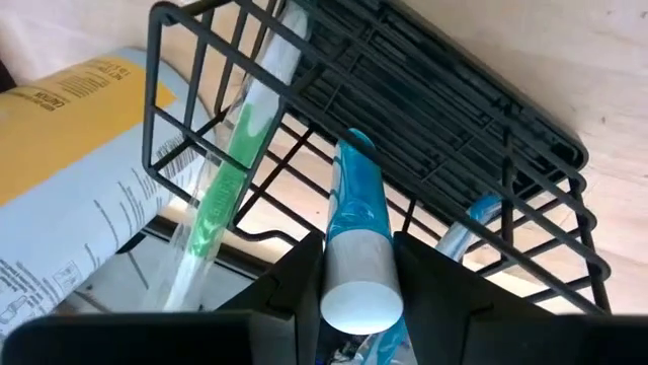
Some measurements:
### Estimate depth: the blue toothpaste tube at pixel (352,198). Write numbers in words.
eleven centimetres

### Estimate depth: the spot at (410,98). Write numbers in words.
sixteen centimetres

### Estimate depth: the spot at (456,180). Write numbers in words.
eighteen centimetres

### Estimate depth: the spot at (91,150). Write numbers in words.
seventeen centimetres

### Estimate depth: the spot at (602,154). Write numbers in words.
fifteen centimetres

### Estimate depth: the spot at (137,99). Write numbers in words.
twenty centimetres

